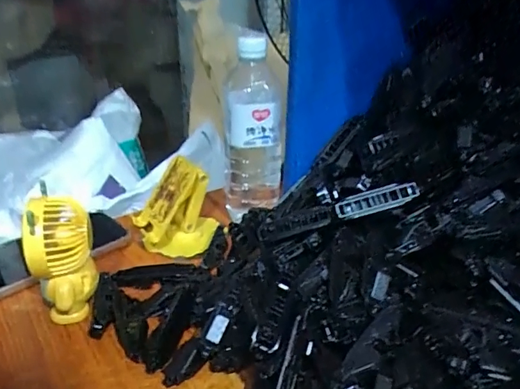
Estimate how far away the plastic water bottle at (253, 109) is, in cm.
52.7
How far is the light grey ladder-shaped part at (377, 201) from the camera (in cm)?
41.5
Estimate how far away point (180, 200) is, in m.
0.466
